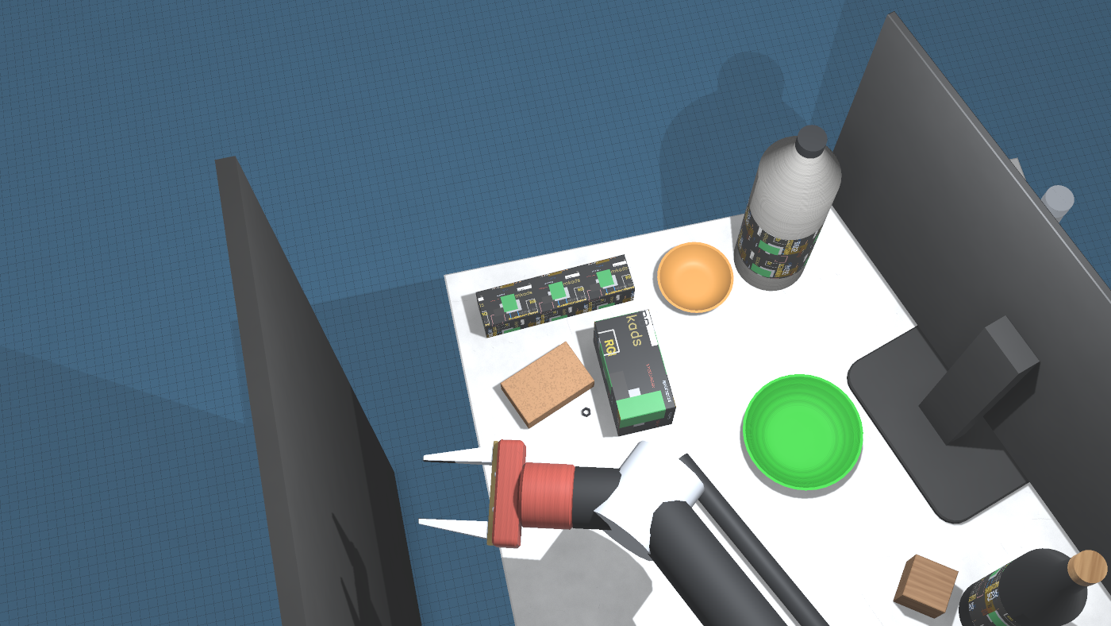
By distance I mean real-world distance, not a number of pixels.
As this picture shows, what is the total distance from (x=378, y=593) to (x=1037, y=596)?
33.24 inches

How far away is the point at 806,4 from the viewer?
283.0cm

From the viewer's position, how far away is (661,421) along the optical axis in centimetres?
156.5

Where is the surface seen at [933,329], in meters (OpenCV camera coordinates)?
(0.419, 0.018, 1.506)

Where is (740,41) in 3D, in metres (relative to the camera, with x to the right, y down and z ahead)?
(0.382, -0.559, 2.800)

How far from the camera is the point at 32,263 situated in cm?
264.2

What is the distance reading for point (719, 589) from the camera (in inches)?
48.77

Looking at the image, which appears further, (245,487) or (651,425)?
(245,487)

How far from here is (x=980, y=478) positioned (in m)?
1.55

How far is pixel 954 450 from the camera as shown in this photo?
156.4cm

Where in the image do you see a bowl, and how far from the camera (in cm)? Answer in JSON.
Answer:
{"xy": [695, 277], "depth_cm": 164.8}

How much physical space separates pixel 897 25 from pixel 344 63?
1.73 m

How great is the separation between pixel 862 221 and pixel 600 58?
1.34m

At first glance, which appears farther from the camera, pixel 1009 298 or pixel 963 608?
pixel 963 608

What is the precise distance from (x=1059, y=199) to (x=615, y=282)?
50.0 cm

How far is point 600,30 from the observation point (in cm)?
281.3

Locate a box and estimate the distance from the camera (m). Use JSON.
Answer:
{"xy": [633, 372], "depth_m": 1.536}

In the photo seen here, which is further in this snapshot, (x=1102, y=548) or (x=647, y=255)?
(x=647, y=255)

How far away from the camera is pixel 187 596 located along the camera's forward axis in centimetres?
241.6
